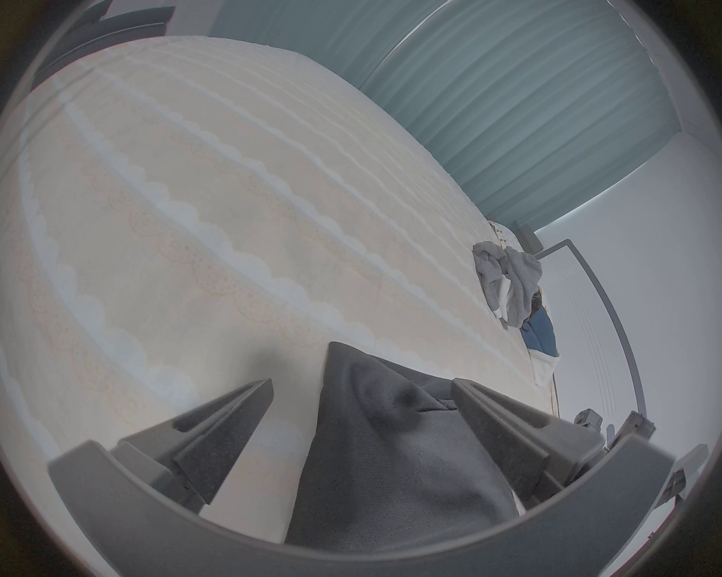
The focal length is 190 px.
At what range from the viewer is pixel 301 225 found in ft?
0.47

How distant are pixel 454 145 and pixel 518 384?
1401 millimetres

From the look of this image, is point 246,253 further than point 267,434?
Yes

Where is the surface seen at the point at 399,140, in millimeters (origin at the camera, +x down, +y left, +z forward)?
(-470, -125, 520)

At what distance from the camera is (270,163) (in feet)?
0.49

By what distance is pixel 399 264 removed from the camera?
204mm

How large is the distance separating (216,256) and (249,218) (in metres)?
0.04

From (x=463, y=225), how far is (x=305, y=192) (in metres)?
0.47

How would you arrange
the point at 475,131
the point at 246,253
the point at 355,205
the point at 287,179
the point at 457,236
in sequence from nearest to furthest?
the point at 246,253 < the point at 287,179 < the point at 355,205 < the point at 457,236 < the point at 475,131

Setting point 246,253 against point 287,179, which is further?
point 287,179

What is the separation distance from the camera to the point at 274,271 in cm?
11.8

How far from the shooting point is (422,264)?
23.6cm

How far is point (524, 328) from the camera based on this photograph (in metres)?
0.48

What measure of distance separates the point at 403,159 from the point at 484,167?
1.12 m

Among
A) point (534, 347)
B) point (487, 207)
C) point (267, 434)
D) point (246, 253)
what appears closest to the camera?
point (267, 434)

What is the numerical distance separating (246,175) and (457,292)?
0.949 feet

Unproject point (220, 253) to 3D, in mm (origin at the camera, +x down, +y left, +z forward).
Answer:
(-21, 82, 100)

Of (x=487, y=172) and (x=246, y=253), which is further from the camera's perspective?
(x=487, y=172)

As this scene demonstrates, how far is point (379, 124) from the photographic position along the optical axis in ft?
1.62

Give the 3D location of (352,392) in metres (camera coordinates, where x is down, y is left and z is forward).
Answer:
(0.061, 0.004, 0.107)

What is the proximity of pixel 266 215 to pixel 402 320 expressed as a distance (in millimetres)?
140

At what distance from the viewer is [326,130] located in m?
0.25

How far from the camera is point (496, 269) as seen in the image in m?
0.38
